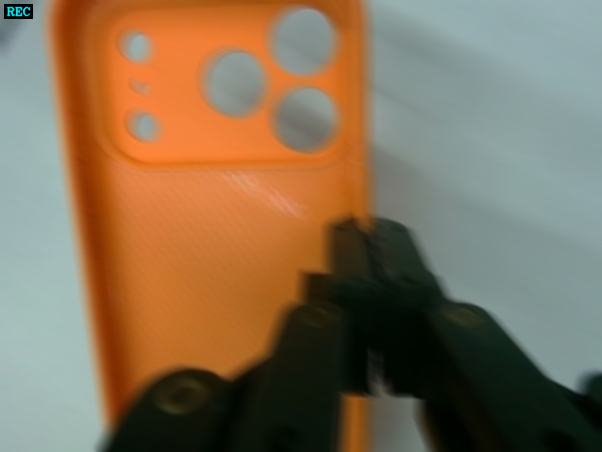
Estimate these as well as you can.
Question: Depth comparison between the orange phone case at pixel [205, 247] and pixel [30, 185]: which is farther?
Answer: Pixel [30, 185].

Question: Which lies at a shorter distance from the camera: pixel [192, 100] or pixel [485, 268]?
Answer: Pixel [192, 100].

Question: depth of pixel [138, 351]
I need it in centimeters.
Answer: 10.4cm.

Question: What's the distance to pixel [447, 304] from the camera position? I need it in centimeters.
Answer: 7.0cm.

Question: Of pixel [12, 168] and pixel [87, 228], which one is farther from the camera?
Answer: Pixel [12, 168].

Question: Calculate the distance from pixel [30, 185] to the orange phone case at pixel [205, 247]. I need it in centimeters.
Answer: 12.2cm.

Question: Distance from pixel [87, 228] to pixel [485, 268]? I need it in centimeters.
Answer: 12.0cm.

